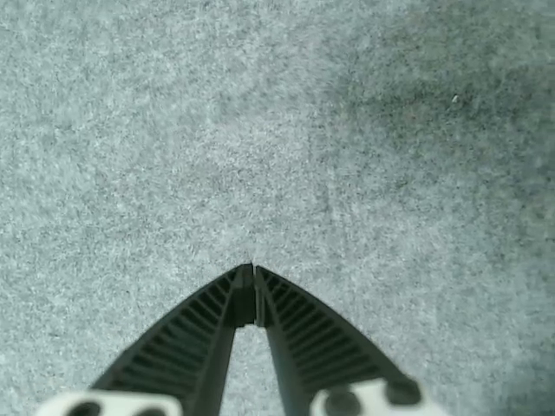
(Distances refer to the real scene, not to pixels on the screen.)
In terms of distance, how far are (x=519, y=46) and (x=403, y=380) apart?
19.4 centimetres

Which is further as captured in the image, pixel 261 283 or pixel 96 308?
pixel 96 308

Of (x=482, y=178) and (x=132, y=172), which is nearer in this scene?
(x=482, y=178)

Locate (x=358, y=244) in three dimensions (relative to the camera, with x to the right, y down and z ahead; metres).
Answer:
(0.048, 0.021, 0.229)

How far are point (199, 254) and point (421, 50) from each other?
0.580ft

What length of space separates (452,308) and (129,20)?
26.1 cm

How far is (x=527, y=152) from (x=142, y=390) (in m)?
0.211

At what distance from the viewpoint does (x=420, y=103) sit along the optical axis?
0.212m

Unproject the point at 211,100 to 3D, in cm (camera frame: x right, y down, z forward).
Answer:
(-4.0, -6.6, 24.0)

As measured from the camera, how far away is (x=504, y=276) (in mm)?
212

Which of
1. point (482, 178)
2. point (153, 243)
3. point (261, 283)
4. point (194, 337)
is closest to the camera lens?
point (194, 337)

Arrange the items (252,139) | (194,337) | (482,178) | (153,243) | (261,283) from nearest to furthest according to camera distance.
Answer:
1. (194,337)
2. (261,283)
3. (482,178)
4. (252,139)
5. (153,243)

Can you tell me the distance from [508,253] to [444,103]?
0.087m

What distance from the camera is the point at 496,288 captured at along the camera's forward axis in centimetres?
21.4

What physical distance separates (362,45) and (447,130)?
0.065 m

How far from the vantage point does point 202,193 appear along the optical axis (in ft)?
0.819

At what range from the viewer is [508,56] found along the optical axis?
20.0cm

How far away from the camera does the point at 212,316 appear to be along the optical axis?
10.5cm

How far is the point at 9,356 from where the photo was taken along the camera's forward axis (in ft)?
0.998

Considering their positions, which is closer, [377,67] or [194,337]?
[194,337]

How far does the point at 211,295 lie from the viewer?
115 mm

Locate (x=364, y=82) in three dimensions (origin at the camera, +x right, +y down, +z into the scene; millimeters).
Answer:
(49, -70, 217)

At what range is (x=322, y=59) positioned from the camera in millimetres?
221
